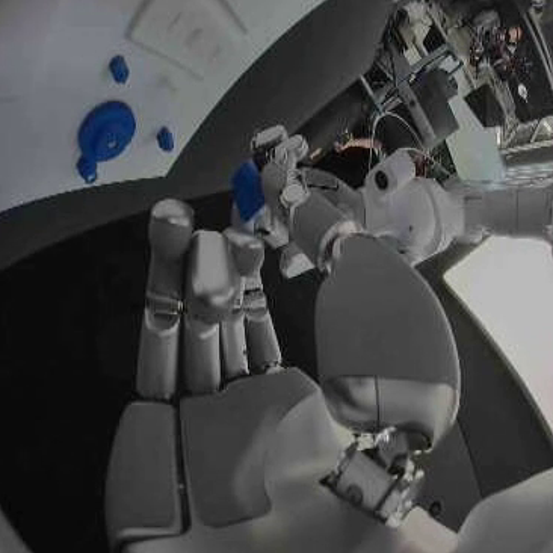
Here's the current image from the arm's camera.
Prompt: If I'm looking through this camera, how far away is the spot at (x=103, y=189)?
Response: 21.4cm

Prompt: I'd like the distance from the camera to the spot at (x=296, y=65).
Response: 28.1cm

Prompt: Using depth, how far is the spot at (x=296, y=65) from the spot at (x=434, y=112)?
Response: 130.7cm

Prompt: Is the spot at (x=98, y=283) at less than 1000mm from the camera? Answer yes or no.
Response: yes

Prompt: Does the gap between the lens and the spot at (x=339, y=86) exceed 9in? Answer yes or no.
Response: yes

